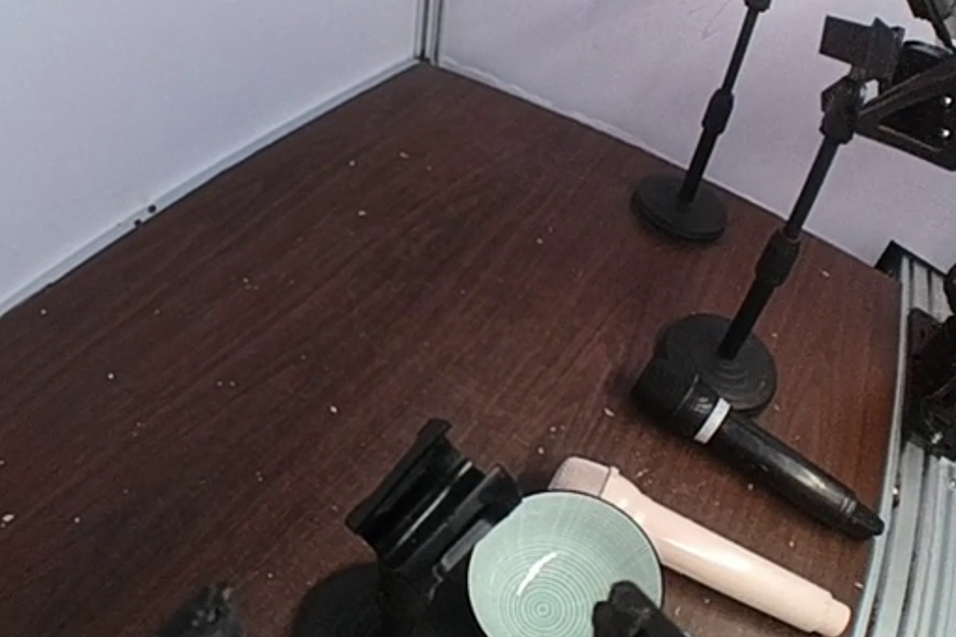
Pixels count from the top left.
Input: Dragging the pink-beige microphone to the left in the image: toward the centre or away from the centre?
Output: toward the centre
Input: When the gripper slides sideways to push the pink-beige microphone, which side of the gripper leads, right or left, from the camera's view?
Output: right
